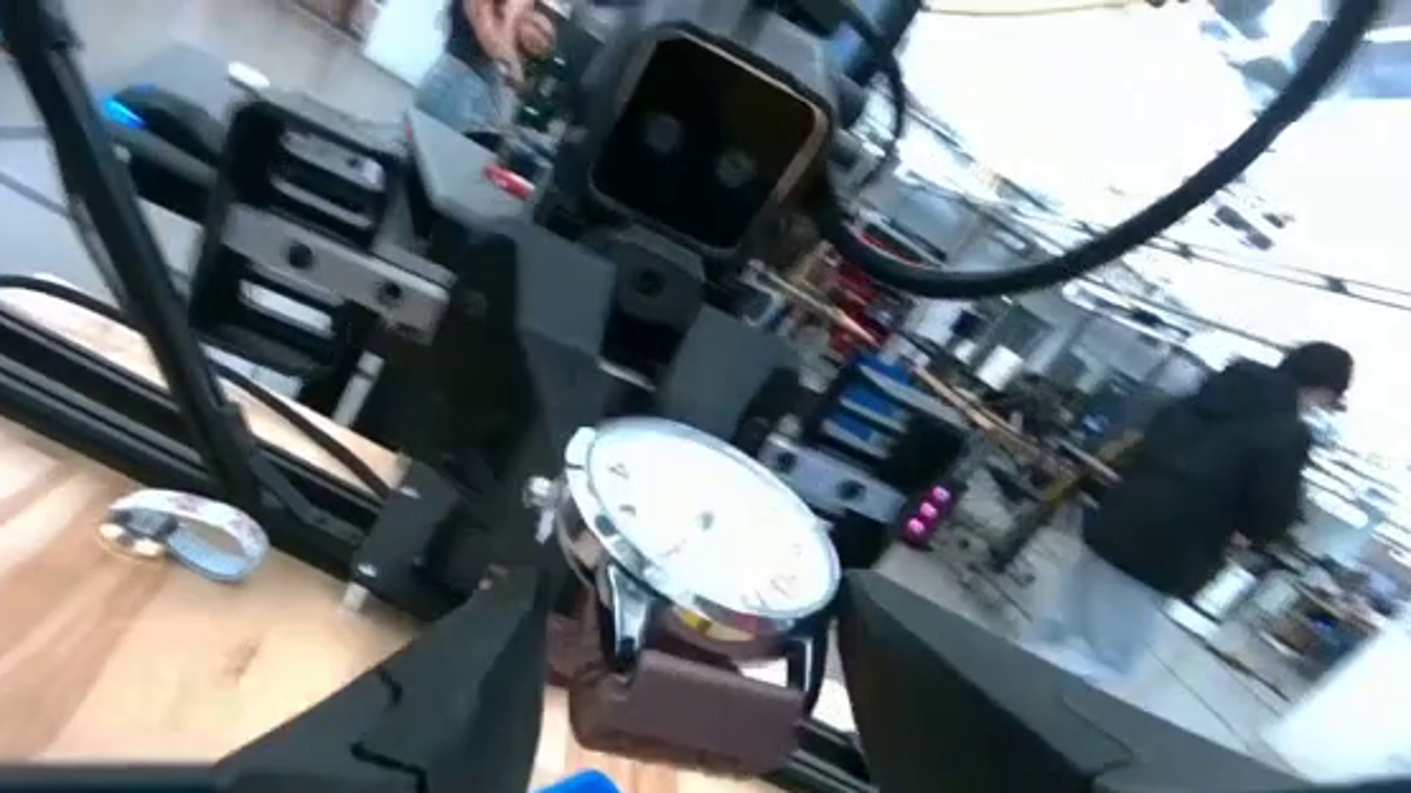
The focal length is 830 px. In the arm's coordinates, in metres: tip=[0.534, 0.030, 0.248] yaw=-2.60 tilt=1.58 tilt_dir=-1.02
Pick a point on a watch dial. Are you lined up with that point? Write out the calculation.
Watch dial: pixel (697, 507)
Going straight down, the gripper lands at: (697, 603)
Gap right in the image ≈ -0.008 m
Gap up in the image ≈ -0.003 m
Image right, in the arm's axes = (cos(yaw), sin(yaw)) = (cos(-2.60), sin(-2.60)) = (-0.857, -0.516)
Image up, in the arm's axes = (-sin(yaw), cos(yaw)) = (0.516, -0.857)
Move = gap right × image right + gap up × image up = -0.008 × (-0.857, -0.516) + (-0.003) × (0.516, -0.857) = (0.005, 0.007) m
Goal = tip + move = (0.534, 0.030) + (0.005, 0.007) = (0.539, 0.037) m
Distance to move = √(0.005² + 0.007²) = 0.009 m
Lined up (within 0.02 m)? 0.009 < 0.02, so yes
